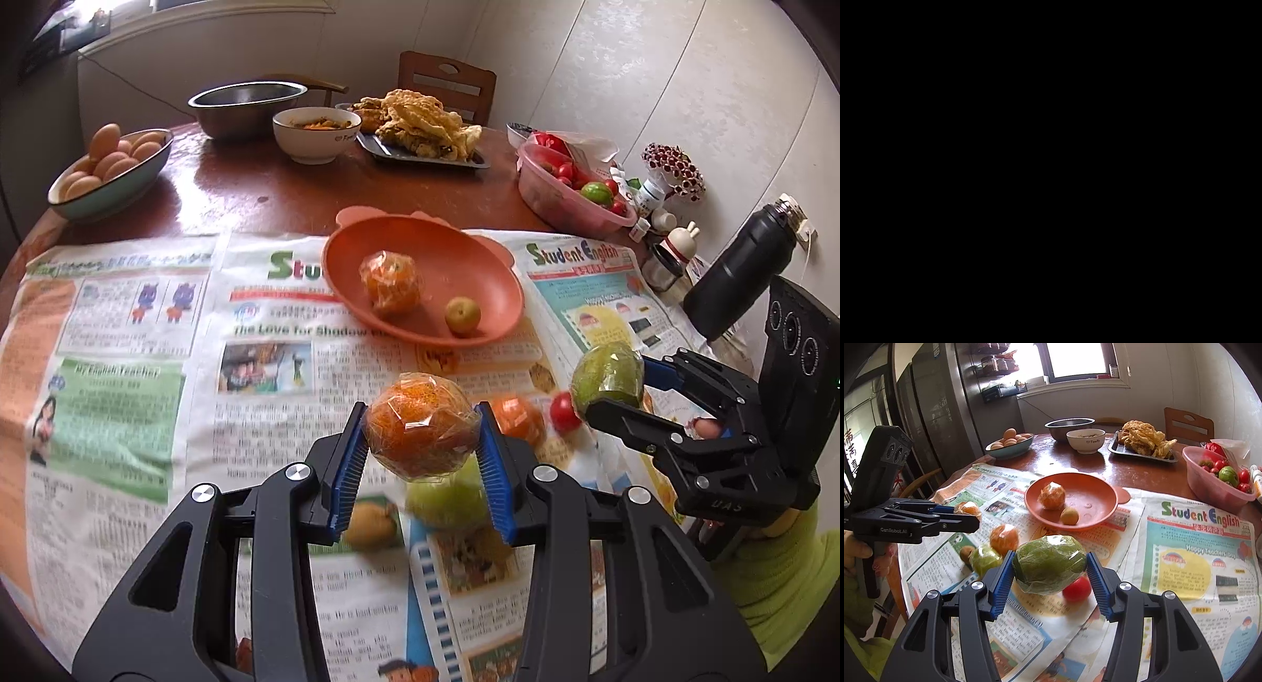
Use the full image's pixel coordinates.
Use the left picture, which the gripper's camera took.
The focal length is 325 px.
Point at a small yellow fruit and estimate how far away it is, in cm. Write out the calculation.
Location: (462, 314)
Edge pixels: (444, 316), (481, 316)
Span in pixels = 481 - 444 = 37 px
True span ≈ 2.6 cm
Distance from the camera = focal length * true span / span in pixels = 325 * 2.6 / 37 = 22.8 cm
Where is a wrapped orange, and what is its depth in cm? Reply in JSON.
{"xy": [422, 432], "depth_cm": 9.8}
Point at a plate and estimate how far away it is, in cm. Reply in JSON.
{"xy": [494, 272], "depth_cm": 27.2}
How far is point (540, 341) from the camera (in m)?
0.26
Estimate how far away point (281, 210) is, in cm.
28.2
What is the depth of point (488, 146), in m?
0.57
